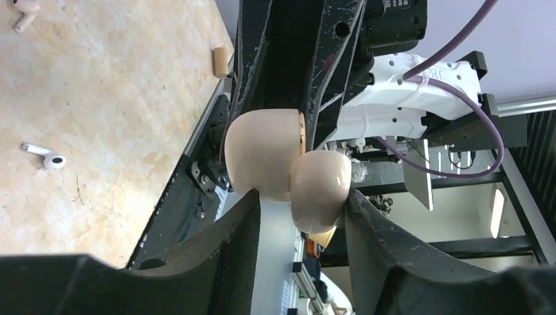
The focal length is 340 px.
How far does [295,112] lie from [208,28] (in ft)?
1.823

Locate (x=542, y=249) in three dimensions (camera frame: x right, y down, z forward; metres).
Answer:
(3.039, 1.059, 3.718)

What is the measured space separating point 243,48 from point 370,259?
12.7 cm

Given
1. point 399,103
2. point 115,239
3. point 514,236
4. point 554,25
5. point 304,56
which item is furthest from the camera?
point 514,236

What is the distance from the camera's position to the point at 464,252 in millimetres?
3932

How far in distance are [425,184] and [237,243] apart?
1118 mm

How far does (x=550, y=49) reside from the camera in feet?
2.249

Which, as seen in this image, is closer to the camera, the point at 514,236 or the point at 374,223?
the point at 374,223

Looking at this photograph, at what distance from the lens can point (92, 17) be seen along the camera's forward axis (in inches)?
14.78

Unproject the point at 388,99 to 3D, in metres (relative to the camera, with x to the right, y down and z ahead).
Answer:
(0.128, -0.067, 0.389)

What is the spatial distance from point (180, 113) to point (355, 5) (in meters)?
0.385

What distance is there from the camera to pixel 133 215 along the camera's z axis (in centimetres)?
39.7

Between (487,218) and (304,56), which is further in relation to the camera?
(487,218)

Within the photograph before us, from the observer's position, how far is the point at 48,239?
0.300 m

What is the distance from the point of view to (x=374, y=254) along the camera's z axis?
0.272 ft

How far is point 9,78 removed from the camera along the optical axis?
0.937ft

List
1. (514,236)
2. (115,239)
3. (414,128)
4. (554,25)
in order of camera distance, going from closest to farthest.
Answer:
1. (115,239)
2. (414,128)
3. (554,25)
4. (514,236)

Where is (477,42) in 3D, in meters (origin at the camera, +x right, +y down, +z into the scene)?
(0.428, -0.246, 0.698)

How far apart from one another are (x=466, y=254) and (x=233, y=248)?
4602 millimetres

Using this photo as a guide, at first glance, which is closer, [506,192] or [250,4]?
[250,4]

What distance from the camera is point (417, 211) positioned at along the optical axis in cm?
525.5

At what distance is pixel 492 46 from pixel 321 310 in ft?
2.781

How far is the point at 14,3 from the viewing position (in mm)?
292
